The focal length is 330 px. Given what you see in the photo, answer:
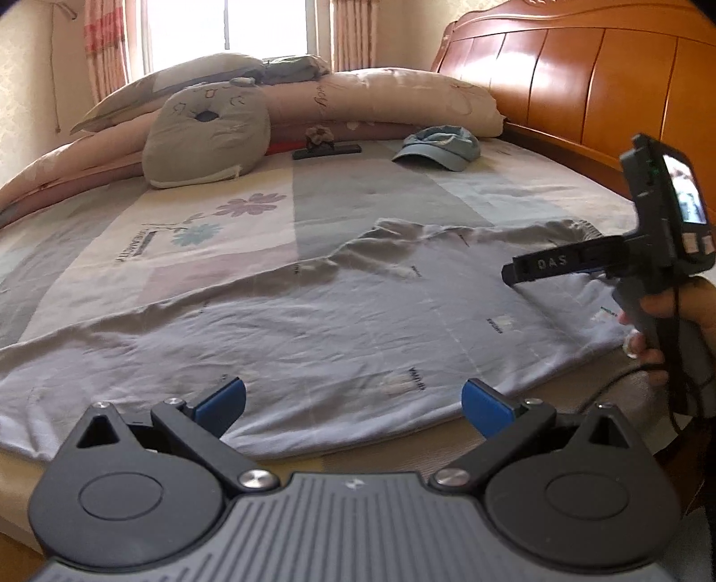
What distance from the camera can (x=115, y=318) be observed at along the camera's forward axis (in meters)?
0.24

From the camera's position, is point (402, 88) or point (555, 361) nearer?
point (555, 361)

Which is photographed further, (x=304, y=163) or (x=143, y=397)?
(x=304, y=163)

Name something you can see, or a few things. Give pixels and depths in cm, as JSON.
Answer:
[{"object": "bed", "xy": [367, 193], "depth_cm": 48.8}, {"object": "pants", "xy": [349, 323], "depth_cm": 24.3}, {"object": "cushion", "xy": [206, 134], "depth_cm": 61.3}, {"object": "cap", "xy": [436, 148], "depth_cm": 62.1}]

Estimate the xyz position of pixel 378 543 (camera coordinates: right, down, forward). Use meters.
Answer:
(0.004, 0.039, 0.044)

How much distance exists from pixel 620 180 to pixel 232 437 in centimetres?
88.8

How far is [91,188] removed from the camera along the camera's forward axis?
0.76 metres

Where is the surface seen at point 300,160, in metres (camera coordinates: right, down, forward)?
(-0.121, -0.320, 0.698)

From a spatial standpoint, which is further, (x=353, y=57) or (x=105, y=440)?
(x=353, y=57)

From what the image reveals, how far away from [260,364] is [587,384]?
0.737ft

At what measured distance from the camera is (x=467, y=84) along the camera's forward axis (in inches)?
34.62

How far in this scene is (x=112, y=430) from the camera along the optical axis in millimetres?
69

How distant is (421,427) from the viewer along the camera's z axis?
0.566ft

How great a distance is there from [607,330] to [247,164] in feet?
2.21

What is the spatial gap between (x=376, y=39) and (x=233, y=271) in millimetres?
2509

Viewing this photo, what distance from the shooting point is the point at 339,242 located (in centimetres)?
35.4

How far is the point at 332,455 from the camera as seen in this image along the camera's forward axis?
0.16 meters

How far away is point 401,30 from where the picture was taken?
1893 mm
